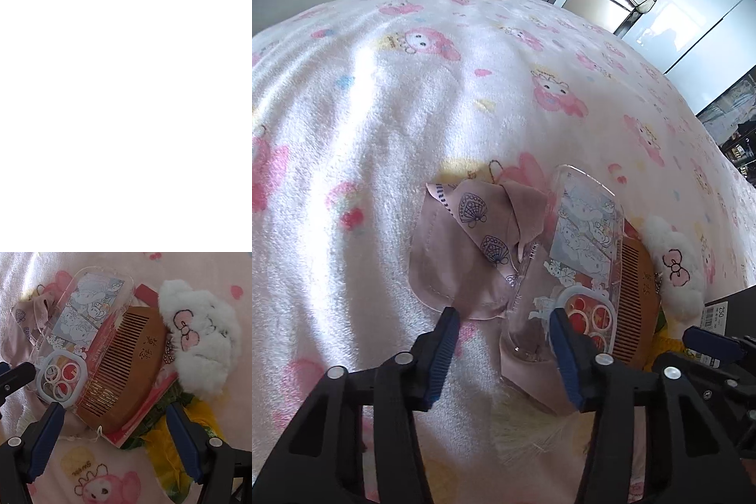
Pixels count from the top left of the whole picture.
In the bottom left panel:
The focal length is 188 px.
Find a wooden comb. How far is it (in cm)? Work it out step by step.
Location: (125, 361)
Edges: (103, 356), (154, 383)
Apparent size = √((154 − 103)² + (383 − 356)²) = 58 px
Real size ≈ 5.2 cm
Depth = focal length × real size ÷ apparent size = 188 × 5.2 ÷ 58 = 16.9 cm
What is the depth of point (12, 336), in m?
0.207
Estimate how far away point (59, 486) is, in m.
0.159
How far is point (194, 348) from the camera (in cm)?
13.0
